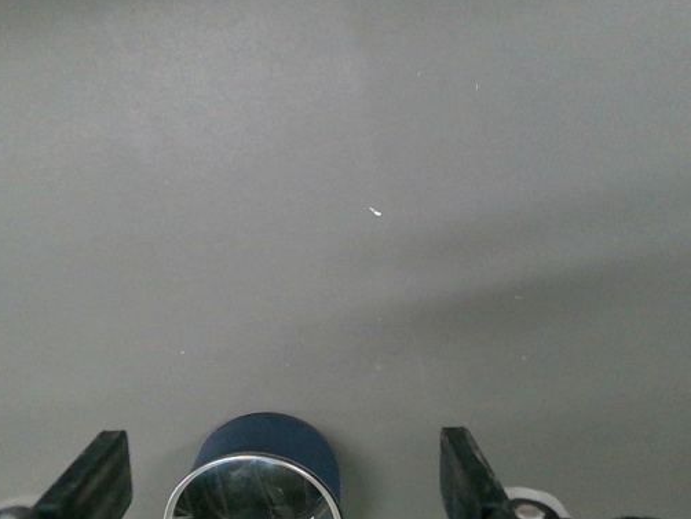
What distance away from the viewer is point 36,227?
513 mm

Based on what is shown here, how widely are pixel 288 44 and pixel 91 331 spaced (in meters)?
0.347

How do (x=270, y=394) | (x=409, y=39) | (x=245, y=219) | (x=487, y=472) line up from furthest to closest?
1. (x=270, y=394)
2. (x=245, y=219)
3. (x=409, y=39)
4. (x=487, y=472)

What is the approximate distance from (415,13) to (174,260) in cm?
32.2

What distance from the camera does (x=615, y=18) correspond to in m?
0.473

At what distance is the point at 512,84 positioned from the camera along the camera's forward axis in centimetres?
48.5

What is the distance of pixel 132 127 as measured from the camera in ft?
1.611

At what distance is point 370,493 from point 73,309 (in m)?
0.375

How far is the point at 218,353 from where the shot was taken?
0.547m

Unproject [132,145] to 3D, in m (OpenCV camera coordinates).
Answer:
(-0.201, -0.108, 0.495)

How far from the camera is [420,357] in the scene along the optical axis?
1.802 feet

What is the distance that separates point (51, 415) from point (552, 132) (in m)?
0.588

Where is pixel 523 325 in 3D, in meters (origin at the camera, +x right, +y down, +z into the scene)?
(0.178, 0.066, 0.542)

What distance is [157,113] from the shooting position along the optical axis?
48.9cm

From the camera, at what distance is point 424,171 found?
50.4cm

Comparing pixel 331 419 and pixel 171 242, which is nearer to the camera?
pixel 171 242

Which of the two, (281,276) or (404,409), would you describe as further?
(404,409)

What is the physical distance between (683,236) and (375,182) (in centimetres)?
29.9

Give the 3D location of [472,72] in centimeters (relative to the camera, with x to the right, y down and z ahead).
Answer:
(11.4, -16.8, 48.3)

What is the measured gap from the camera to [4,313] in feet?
1.754

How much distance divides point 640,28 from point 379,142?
0.246m

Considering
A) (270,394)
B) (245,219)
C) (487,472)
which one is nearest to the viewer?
(487,472)
